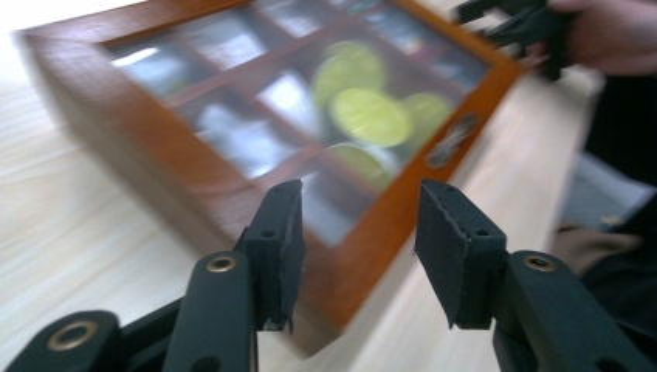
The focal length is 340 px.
(1) Estimate the distance from the camera to point x=426, y=189.
1: 16.6 centimeters
2: 9.5 centimeters
Solution: 2: 9.5 centimeters
(2) Please report the distance between the lens and point x=230, y=50.
1: 20.1 centimeters
2: 39.6 centimeters
Solution: 1: 20.1 centimeters
(3) What is the distance between the camera and point x=288, y=352?
1: 16.3 centimeters
2: 6.6 centimeters
3: 4.2 centimeters
4: 10.4 centimeters
Solution: 1: 16.3 centimeters
(4) Work out how far point x=70, y=199 is from the camera's viewpoint.
1: 17.4 centimeters
2: 36.8 centimeters
Solution: 1: 17.4 centimeters
(5) From where the camera stands, is point x=496, y=158 or point x=62, y=275 closer?
1: point x=62, y=275
2: point x=496, y=158
Solution: 1: point x=62, y=275
(6) How far does point x=59, y=78 lie from the point of view of this shot?
1: 30.9 centimeters
2: 14.6 centimeters
Solution: 2: 14.6 centimeters
